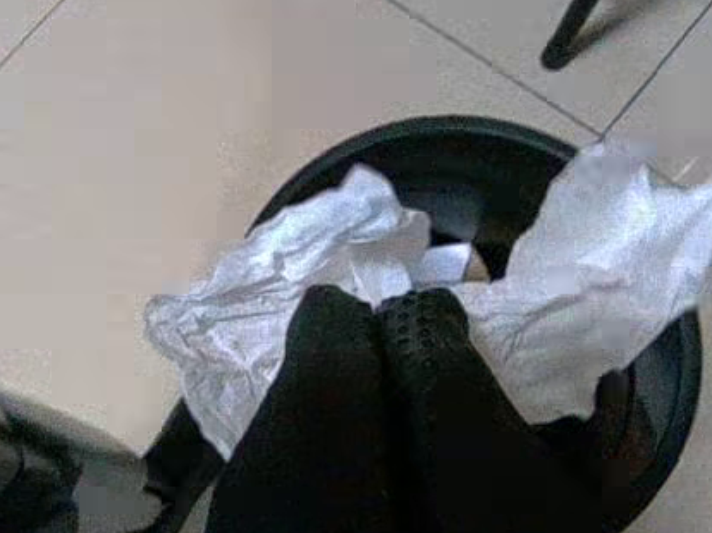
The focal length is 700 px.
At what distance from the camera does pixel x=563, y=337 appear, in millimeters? Somewhere near 110 mm.
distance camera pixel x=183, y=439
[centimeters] Looks like 55.1 cm.
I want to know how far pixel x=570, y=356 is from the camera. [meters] Around 0.112 m.
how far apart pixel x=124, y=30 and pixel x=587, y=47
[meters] Just about 0.465 m.
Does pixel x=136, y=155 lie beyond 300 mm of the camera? Yep.
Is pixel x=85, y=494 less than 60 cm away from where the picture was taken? Yep.
